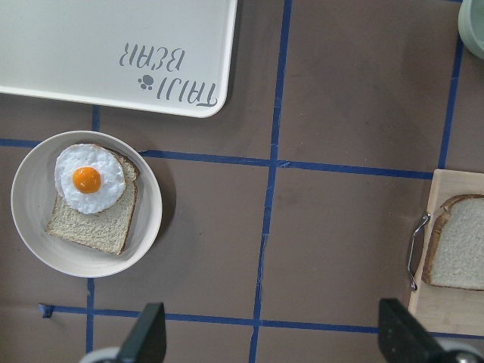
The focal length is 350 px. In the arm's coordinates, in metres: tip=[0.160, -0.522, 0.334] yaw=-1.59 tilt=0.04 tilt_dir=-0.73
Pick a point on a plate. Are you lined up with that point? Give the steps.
Plate: at (32, 197)
Spot straight below the gripper: (247, 202)
Error right in the image ~ -0.292 m
Error up in the image ~ 0.017 m
Image right, in the arm's axes = (cos(yaw), sin(yaw)) = (cos(-1.59), sin(-1.59)) = (-0.019, -1.000)
Image up, in the arm's axes = (-sin(yaw), cos(yaw)) = (1.000, -0.019)
Move = error right * image right + error up * image up = -0.292 * (-0.019, -1.000) + 0.017 * (1.000, -0.019) = (0.023, 0.292) m
Goal = tip + move = (0.160, -0.522) + (0.023, 0.292) = (0.183, -0.230) m
Length of the move = sqrt(0.023**2 + 0.292**2) = 0.293 m
Lined up (within 0.02 m)? 0.293 >= 0.02, so no
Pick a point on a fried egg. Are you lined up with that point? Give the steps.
Fried egg: at (88, 173)
Spot straight below the gripper: (247, 202)
Error right in the image ~ -0.204 m
Error up in the image ~ 0.049 m
Image right, in the arm's axes = (cos(yaw), sin(yaw)) = (cos(-1.59), sin(-1.59)) = (-0.019, -1.000)
Image up, in the arm's axes = (-sin(yaw), cos(yaw)) = (1.000, -0.019)
Move = error right * image right + error up * image up = -0.204 * (-0.019, -1.000) + 0.049 * (1.000, -0.019) = (0.053, 0.203) m
Goal = tip + move = (0.160, -0.522) + (0.053, 0.203) = (0.213, -0.319) m
Length of the move = sqrt(0.053**2 + 0.203**2) = 0.210 m
Lined up (within 0.02 m)? 0.210 >= 0.02, so no
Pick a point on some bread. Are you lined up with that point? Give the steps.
Bread: at (454, 259)
Spot straight below the gripper: (247, 202)
Error right in the image ~ 0.285 m
Error up in the image ~ -0.085 m
Image right, in the arm's axes = (cos(yaw), sin(yaw)) = (cos(-1.59), sin(-1.59)) = (-0.019, -1.000)
Image up, in the arm's axes = (-sin(yaw), cos(yaw)) = (1.000, -0.019)
Move = error right * image right + error up * image up = 0.285 * (-0.019, -1.000) + (-0.085) * (1.000, -0.019) = (-0.090, -0.283) m
Goal = tip + move = (0.160, -0.522) + (-0.090, -0.283) = (0.070, -0.805) m
Length of the move = sqrt((-0.090)**2 + (-0.283)**2) = 0.297 m
Lined up (within 0.02 m)? 0.297 >= 0.02, so no
